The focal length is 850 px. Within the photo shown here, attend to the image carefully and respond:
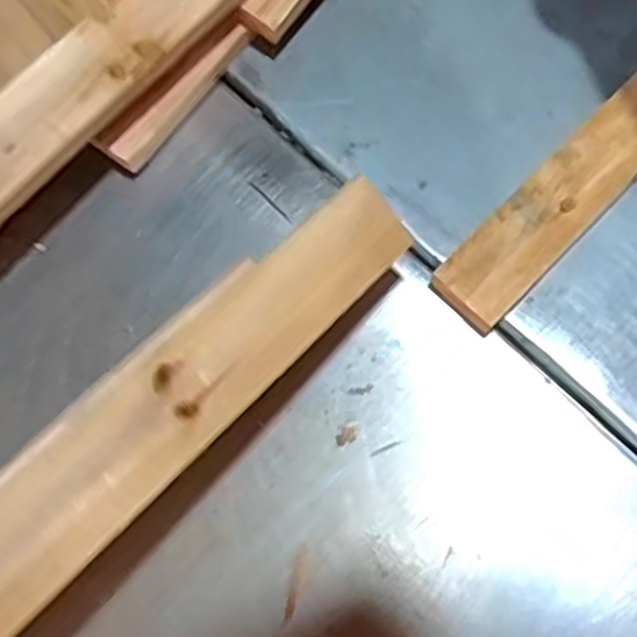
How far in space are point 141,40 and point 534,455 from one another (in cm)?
27.2

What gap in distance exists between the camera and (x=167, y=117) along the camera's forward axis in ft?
1.499

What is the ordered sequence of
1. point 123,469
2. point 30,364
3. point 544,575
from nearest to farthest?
point 123,469 → point 544,575 → point 30,364

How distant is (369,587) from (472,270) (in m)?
0.157

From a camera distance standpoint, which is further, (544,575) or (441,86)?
(441,86)

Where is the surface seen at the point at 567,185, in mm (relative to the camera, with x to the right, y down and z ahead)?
(125, -67, 417)

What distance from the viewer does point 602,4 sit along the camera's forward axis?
459mm

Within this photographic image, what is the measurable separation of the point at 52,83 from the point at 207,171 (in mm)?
84

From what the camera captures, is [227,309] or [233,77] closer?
[227,309]

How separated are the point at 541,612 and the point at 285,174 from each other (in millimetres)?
250

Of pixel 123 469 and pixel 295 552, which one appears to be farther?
pixel 295 552

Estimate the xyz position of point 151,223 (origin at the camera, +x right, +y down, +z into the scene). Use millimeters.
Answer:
(-84, -48, 448)

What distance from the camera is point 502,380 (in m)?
0.410

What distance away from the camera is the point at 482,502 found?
401 mm

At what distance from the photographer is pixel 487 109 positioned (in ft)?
1.475

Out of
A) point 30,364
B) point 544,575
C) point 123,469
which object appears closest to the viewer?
point 123,469

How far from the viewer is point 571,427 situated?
15.83 inches

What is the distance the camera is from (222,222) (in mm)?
446

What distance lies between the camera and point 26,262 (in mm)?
447

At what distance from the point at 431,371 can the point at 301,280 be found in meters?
0.087

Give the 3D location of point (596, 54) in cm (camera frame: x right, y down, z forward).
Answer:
(15.2, -14.5, 45.2)

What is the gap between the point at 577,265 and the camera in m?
0.420

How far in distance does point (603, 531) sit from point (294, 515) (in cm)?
14.6
